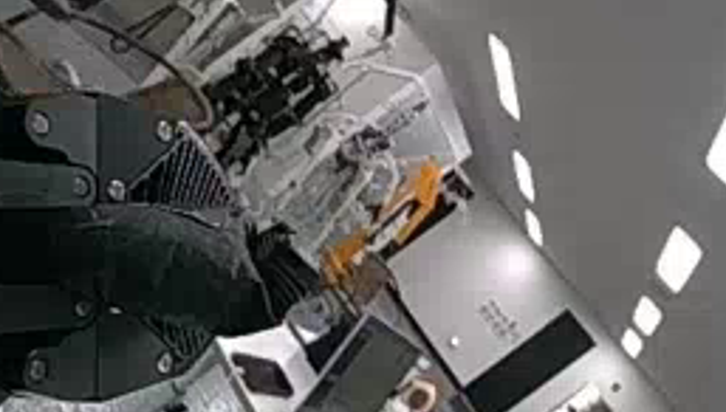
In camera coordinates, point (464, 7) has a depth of 5.6 m.
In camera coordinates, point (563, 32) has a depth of 4.1 m.
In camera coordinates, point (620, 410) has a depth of 8.1 m.
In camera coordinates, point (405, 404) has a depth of 1.8 m.
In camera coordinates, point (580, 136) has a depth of 5.0 m.
